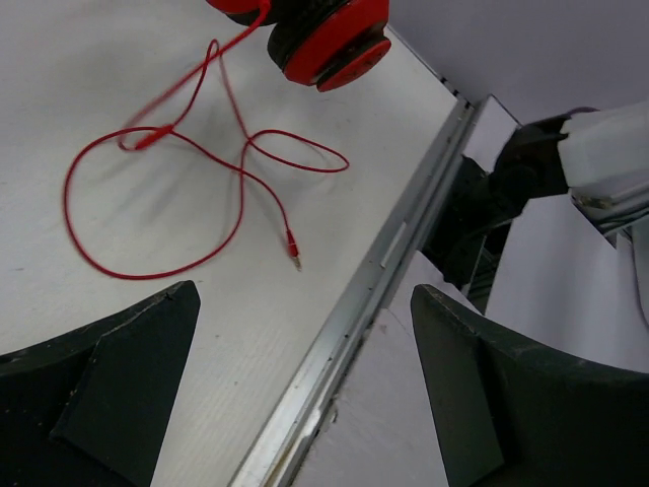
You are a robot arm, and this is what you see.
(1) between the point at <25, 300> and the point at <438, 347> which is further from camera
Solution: The point at <25, 300>.
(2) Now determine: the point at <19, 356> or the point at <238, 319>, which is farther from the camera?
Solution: The point at <238, 319>.
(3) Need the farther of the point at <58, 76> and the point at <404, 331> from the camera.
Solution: The point at <404, 331>.
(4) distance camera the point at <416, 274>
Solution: About 44.2 cm.
